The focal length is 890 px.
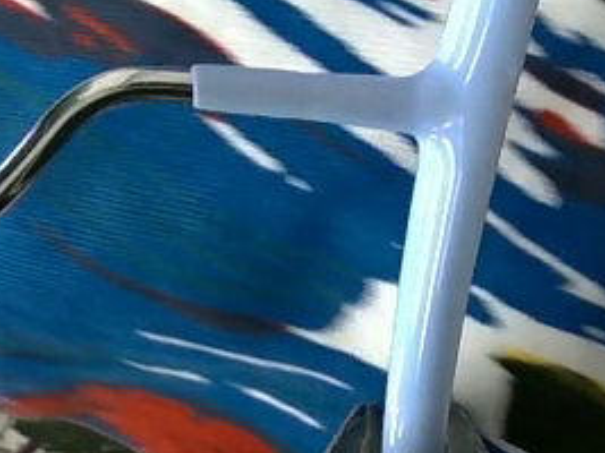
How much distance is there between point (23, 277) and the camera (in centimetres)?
18.7

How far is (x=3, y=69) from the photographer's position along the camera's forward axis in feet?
0.580

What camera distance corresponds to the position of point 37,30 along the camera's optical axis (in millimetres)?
171

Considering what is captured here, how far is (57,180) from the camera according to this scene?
0.575 feet

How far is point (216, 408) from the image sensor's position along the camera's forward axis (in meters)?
0.193

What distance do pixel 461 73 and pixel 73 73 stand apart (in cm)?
10.5

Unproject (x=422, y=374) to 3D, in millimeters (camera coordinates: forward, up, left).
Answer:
(96, -16, -13)

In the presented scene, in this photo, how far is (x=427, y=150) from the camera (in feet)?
0.282

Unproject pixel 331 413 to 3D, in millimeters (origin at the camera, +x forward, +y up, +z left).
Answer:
(187, -40, -6)

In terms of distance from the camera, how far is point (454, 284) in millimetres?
90

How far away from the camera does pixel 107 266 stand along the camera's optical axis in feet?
0.584

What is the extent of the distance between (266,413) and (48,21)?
88 millimetres

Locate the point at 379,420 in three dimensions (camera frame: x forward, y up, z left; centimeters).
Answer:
(12.9, -2.9, -1.1)

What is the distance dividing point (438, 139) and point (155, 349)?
11.5cm

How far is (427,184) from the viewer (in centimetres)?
8.7
